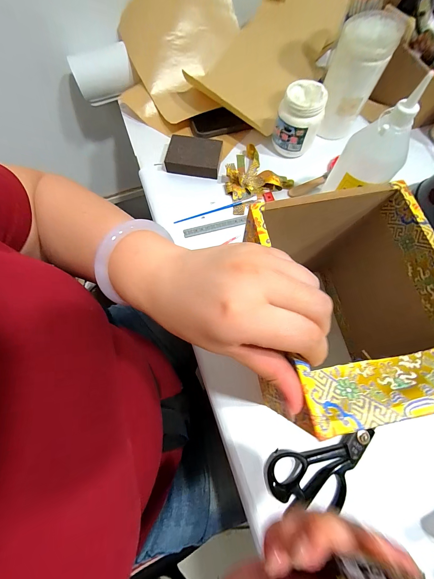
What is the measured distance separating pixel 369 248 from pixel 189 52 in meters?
0.514

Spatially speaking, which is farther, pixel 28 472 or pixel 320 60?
pixel 320 60

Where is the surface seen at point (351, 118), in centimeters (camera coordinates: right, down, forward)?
(24.4, -31.0, 43.2)

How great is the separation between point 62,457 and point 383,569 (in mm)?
197

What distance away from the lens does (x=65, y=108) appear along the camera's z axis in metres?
0.577

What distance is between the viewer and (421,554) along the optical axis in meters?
0.260

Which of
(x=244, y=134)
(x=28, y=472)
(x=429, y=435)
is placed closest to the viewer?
(x=28, y=472)

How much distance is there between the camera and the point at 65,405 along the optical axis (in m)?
0.164

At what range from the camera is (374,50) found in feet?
1.127

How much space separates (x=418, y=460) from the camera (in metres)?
0.305

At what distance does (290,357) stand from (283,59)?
65.8 centimetres

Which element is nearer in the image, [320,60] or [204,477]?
[204,477]

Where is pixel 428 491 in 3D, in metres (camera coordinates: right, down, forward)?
(0.255, 0.243, 0.286)

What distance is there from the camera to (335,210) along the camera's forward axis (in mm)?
225

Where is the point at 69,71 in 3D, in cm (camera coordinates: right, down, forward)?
(-30.5, -44.9, 49.1)

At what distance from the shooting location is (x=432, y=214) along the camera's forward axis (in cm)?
40.9

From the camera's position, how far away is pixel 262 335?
132 millimetres

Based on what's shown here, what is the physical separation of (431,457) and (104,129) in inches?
34.75

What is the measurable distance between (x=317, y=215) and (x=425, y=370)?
151 mm

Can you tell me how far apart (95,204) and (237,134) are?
1.182 feet

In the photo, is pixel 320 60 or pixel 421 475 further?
pixel 320 60

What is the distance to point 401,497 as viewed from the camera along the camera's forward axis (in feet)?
0.942

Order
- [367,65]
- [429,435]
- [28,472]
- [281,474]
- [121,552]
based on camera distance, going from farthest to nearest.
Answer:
[367,65]
[429,435]
[281,474]
[121,552]
[28,472]
